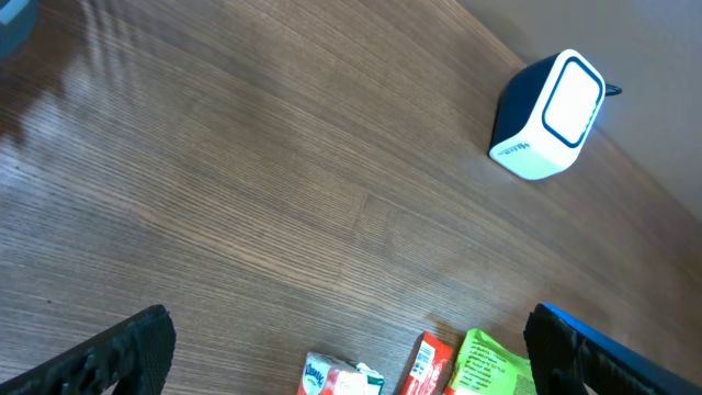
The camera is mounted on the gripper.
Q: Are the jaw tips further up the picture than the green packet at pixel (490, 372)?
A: Yes
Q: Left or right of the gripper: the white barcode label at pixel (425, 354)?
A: Right
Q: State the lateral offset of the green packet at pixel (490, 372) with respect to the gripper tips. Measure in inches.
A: Right 5.3 inches
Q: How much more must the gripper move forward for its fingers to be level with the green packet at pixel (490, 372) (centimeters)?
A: 16.3 centimeters
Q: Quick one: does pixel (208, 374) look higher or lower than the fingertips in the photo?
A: Lower
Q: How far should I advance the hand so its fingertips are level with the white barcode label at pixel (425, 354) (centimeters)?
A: 16.4 centimeters
